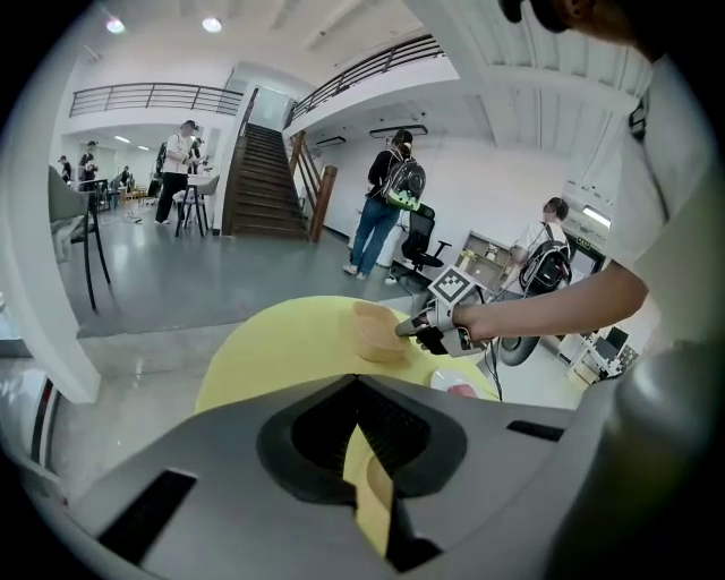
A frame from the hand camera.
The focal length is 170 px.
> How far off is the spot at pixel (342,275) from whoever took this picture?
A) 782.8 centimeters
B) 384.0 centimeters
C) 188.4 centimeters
C
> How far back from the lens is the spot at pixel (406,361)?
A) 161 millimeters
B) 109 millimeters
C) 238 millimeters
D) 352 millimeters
D
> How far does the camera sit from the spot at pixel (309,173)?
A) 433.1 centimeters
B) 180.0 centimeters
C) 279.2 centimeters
C
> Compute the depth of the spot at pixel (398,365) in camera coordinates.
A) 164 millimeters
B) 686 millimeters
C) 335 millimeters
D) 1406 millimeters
C
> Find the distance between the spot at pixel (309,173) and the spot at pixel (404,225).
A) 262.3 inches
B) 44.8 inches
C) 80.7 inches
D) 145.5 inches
C
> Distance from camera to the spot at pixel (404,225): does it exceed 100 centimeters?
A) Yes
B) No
A
